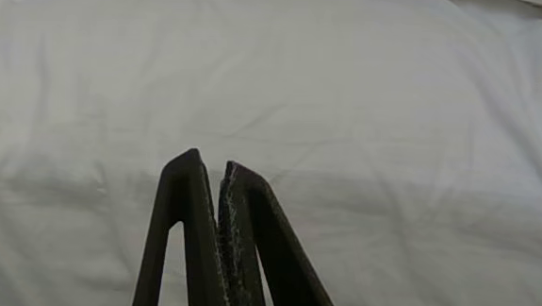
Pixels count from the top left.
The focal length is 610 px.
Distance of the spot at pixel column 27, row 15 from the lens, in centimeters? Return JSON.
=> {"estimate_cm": 34.7}
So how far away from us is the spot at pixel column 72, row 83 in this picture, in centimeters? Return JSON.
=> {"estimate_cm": 30.7}
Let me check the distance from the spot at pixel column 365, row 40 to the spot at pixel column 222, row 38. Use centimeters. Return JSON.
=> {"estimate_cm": 7.6}
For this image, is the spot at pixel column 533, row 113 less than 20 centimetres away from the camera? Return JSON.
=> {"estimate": false}
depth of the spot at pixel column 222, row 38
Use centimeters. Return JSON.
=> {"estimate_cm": 33.1}
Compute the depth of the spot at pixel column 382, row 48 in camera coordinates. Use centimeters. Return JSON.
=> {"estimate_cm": 33.9}
